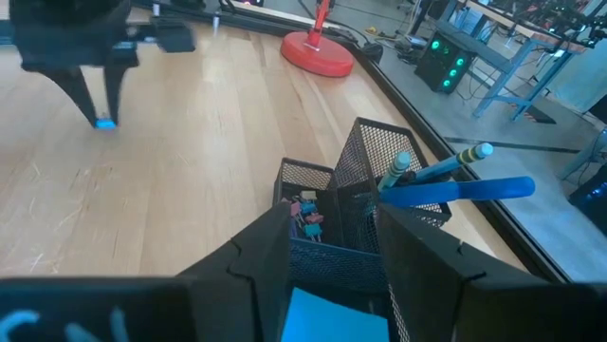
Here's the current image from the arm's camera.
<question>Which one is closer to the lens, the spot at <276, 105> or the spot at <546, 265>, in this image?</question>
<answer>spot at <546, 265></answer>
<question>Say which is more distant from the camera: the spot at <517, 21> or the spot at <289, 191>.</question>
<answer>spot at <517, 21></answer>
<question>Looking at this photo, is the spot at <95, 249> or the spot at <470, 103> farther from where the picture was taken?</question>
<answer>spot at <470, 103></answer>
<question>Is the separation between the spot at <365, 28> and the camera under 3 metres? Reply YES or NO.</question>
<answer>NO</answer>
